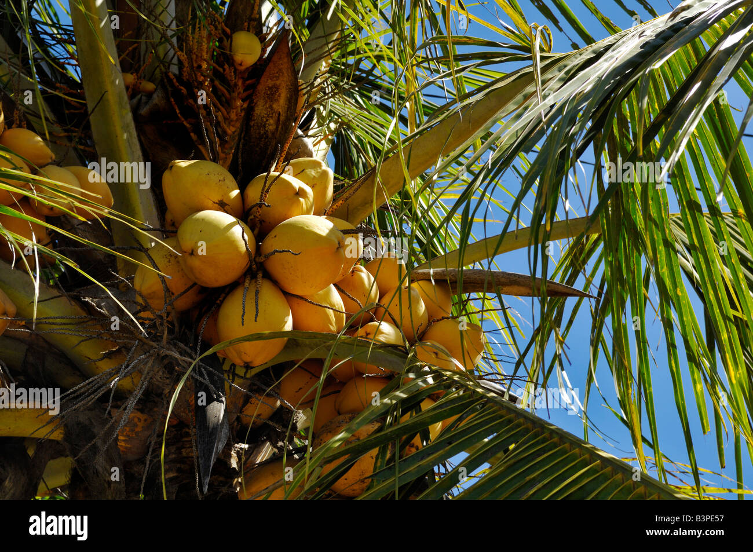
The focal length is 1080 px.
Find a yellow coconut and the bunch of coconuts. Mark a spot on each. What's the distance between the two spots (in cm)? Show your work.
Yellow coconut: pixel (253, 323), depth: about 241.8 cm
Bunch of coconuts: pixel (298, 293), depth: about 249.6 cm
Offset in the image plane: about 11.3 cm
Depth offset = 249.6 - 241.8 = 7.8 cm
Distance = sqrt(offset in the image plane^2 + depth offset^2) = sqrt(11.3^2 + 7.8^2) = 13.7 cm
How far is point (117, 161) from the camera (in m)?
2.665
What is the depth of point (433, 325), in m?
2.775
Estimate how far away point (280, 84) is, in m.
2.664
